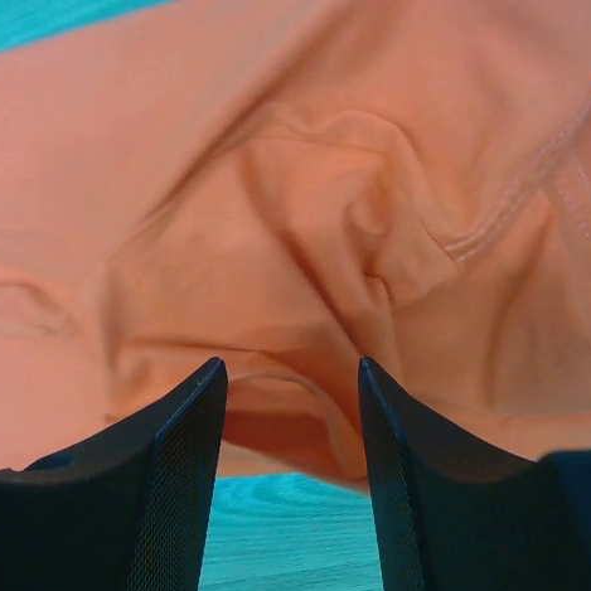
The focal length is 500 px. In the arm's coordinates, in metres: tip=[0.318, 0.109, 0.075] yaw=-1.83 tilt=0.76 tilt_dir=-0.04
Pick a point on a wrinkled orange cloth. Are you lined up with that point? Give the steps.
Wrinkled orange cloth: pixel (285, 188)
Going straight down, the gripper lands at: (312, 345)
Offset right in the picture ≈ -0.009 m
Offset up in the picture ≈ 0.058 m
Picture right, in the arm's axes = (cos(yaw), sin(yaw)) = (cos(-1.83), sin(-1.83)) = (-0.256, -0.967)
Picture up, in the arm's axes = (-sin(yaw), cos(yaw)) = (0.967, -0.256)
Move = offset right × picture right + offset up × picture up = -0.009 × (-0.256, -0.967) + 0.058 × (0.967, -0.256) = (0.058, -0.006) m
New position = tip + move = (0.318, 0.109) + (0.058, -0.006) = (0.376, 0.103) m
Distance to move = √(0.058² + (-0.006)²) = 0.058 m
Lined up (within 0.02 m)? 0.058 ≥ 0.02, so no
